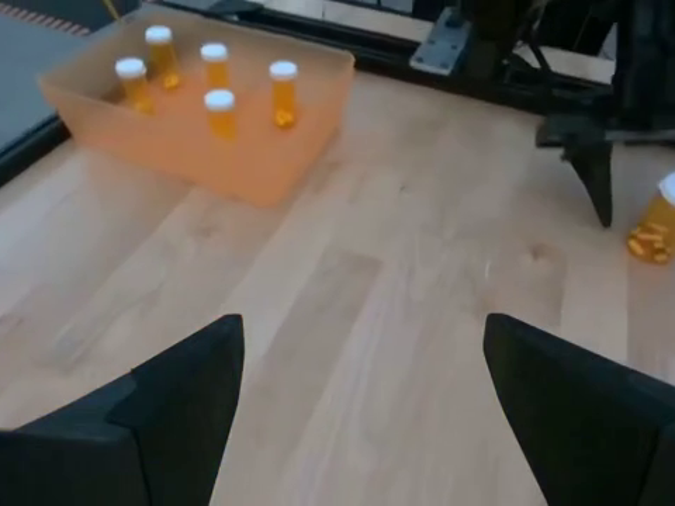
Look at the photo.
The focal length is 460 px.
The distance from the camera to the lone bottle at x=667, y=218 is 358 mm.
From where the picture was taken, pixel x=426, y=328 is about 332 mm away.
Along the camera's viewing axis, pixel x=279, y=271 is 359 mm out.
